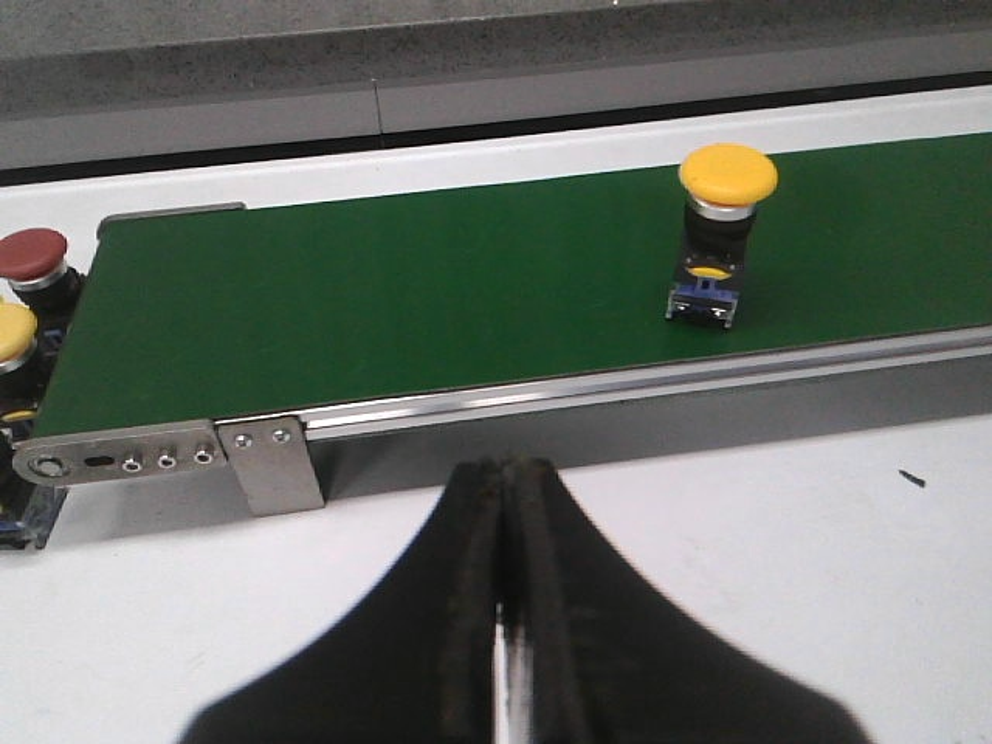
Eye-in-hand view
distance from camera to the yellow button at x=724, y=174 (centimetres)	31
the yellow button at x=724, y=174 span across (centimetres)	4
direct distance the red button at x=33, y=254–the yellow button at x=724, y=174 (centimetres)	34
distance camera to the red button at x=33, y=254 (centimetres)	39
